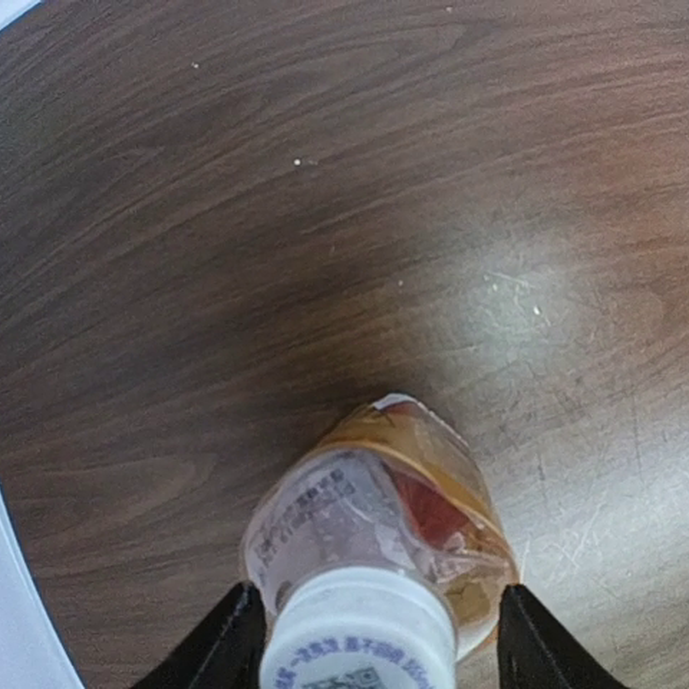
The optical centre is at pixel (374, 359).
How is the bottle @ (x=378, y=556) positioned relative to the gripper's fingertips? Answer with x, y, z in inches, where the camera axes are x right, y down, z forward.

(0.0, -0.6, -0.2)

